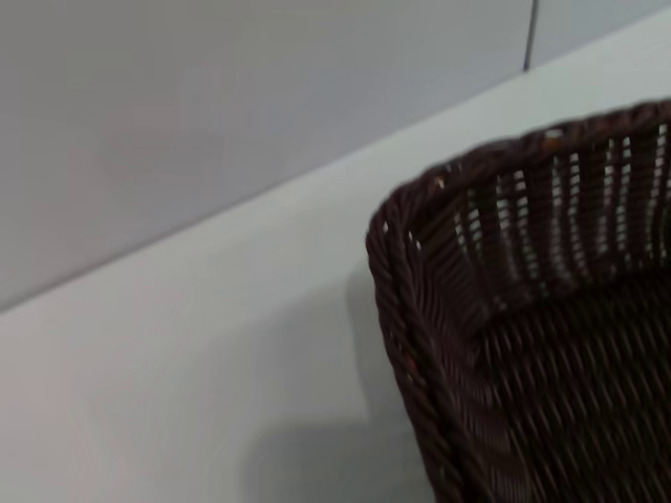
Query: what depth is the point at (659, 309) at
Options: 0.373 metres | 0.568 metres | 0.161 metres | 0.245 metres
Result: 0.373 metres
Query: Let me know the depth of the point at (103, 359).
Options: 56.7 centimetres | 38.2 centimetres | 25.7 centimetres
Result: 38.2 centimetres
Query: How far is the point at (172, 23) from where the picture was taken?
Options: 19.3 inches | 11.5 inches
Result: 11.5 inches
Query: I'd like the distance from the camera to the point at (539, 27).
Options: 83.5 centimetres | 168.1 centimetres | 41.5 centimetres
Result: 41.5 centimetres
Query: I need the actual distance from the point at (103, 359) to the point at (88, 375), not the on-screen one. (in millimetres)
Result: 12 millimetres
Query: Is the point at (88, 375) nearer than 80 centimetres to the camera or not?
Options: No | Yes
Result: Yes
